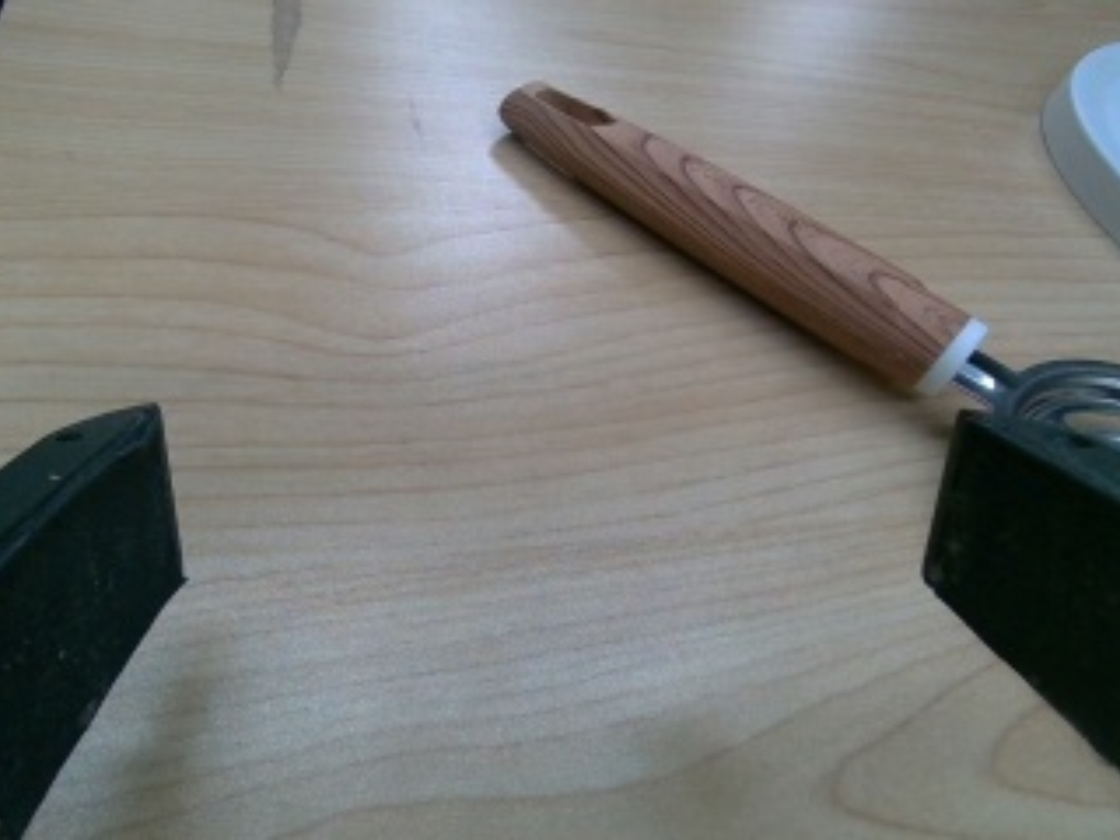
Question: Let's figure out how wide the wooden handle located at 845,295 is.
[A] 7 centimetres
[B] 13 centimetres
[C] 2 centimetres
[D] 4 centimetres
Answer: C

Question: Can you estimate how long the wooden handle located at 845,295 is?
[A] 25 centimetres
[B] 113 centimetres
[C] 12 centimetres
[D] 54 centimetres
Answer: C

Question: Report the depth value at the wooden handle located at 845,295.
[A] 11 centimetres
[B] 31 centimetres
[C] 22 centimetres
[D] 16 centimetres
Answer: D

